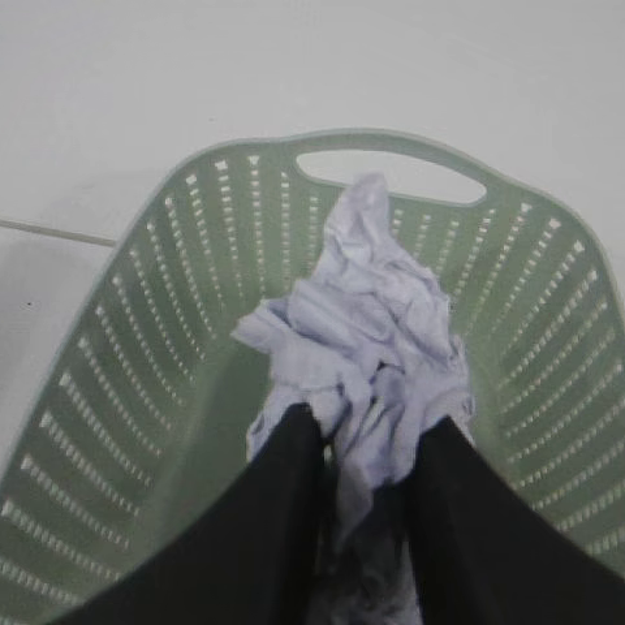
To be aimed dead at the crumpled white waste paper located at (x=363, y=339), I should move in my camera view up.
